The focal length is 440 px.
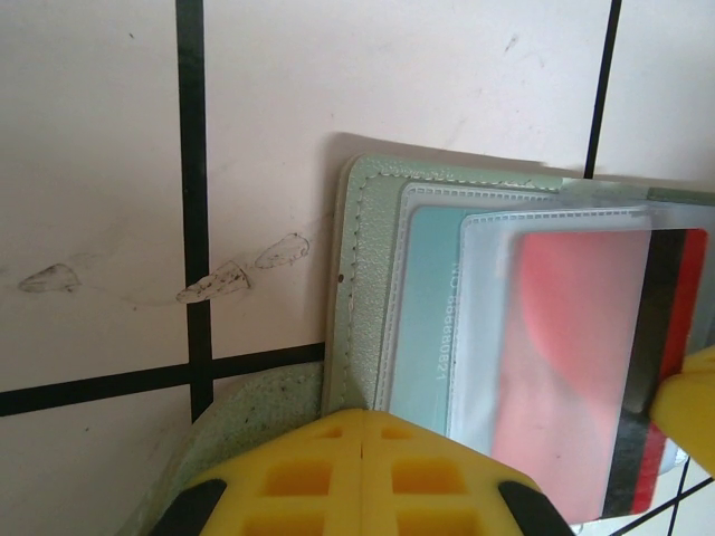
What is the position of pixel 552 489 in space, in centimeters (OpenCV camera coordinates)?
(5.3, 5.9, 11.7)

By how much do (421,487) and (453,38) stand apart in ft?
0.274

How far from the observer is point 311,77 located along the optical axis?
7.6 centimetres

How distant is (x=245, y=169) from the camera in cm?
7.4

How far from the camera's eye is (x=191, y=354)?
0.251ft

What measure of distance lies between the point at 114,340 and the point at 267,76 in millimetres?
49

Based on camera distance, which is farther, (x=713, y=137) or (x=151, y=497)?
(x=713, y=137)

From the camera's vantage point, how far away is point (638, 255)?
11.0cm

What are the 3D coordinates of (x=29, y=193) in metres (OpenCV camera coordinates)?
(-0.045, -0.011, 0.061)

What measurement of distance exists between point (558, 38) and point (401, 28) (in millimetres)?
43

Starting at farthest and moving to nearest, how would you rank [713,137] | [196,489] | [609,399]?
[713,137] > [609,399] > [196,489]

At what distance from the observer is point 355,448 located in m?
0.074

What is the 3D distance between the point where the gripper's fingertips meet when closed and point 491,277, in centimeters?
4.4

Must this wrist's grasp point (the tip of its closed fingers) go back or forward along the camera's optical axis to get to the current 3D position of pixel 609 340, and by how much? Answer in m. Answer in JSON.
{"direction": "forward", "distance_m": 0.019}

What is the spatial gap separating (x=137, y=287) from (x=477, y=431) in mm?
81

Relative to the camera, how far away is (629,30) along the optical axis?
111 millimetres

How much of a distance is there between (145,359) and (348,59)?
6.2 centimetres

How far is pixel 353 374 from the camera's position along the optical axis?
3.49 inches

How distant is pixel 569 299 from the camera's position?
0.348ft

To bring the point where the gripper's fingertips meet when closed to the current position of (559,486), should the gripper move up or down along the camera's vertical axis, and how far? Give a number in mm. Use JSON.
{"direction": "down", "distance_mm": 24}

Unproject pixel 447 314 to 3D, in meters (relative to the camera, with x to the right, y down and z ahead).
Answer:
(0.020, 0.009, 0.095)

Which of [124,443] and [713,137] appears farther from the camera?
[713,137]

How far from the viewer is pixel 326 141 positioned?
0.079 m

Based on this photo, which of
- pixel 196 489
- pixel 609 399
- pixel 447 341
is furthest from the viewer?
pixel 609 399

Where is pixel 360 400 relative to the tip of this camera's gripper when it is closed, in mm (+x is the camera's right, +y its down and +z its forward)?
(0, -8, -3)

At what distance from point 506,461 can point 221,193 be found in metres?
0.093

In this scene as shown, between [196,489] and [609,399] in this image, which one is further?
[609,399]
